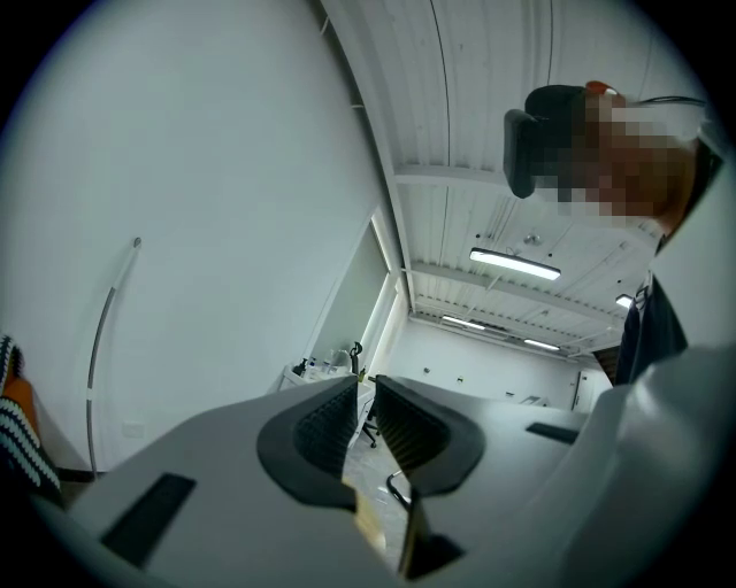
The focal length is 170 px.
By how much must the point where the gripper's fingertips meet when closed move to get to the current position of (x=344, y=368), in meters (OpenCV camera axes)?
(-0.257, 0.768, 1.734)

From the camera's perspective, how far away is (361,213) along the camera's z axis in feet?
4.768

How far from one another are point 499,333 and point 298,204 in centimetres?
537.3

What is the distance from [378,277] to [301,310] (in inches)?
66.64

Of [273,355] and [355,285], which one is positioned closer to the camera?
[273,355]

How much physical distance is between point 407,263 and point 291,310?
223.2 centimetres

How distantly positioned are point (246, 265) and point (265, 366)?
57.8 cm

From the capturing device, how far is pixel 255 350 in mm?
800

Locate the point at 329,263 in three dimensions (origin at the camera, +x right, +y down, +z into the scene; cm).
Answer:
(-26.9, -22.3, 122.6)

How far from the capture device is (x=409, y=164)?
1432mm

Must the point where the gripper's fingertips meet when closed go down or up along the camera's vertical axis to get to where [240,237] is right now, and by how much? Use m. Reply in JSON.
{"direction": "up", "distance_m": 0.294}

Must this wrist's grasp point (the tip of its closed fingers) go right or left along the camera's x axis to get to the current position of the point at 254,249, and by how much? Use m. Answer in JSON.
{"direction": "left", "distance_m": 0.511}

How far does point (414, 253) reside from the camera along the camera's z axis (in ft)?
9.198

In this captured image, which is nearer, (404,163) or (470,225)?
(404,163)

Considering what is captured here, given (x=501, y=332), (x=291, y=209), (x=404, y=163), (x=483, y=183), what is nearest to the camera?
(x=291, y=209)

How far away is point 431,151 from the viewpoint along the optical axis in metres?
1.242

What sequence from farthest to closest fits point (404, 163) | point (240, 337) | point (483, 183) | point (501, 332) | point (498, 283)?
point (501, 332)
point (498, 283)
point (404, 163)
point (483, 183)
point (240, 337)

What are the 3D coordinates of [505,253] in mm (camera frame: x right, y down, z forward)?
(1834, -549, 1919)

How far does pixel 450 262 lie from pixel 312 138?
99.34 inches

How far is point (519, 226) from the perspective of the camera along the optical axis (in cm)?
149.5

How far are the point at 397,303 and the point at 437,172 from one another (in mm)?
2784

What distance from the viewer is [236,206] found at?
0.556 meters

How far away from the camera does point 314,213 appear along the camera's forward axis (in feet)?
3.162

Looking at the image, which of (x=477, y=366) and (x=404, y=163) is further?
(x=477, y=366)

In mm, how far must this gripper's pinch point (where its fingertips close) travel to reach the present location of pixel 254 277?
821

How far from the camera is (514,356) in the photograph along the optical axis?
396.3cm

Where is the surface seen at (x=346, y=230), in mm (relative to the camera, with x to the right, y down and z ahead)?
(-158, -506, 1315)
